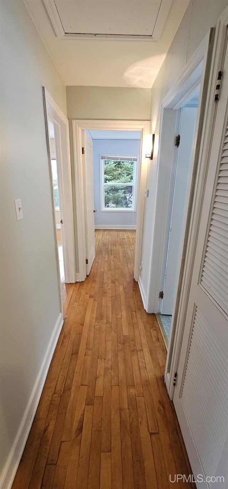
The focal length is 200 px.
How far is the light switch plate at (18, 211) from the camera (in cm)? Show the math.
Edge pixels: (17, 199), (20, 220)
Physical size ≈ 11.4 cm
Size in the image = √((20 - 17)² + (220 - 199)²) = 21 px
Depth = focal length · physical size / size in the image = 200 · 11.4 / 21 = 108.6 cm
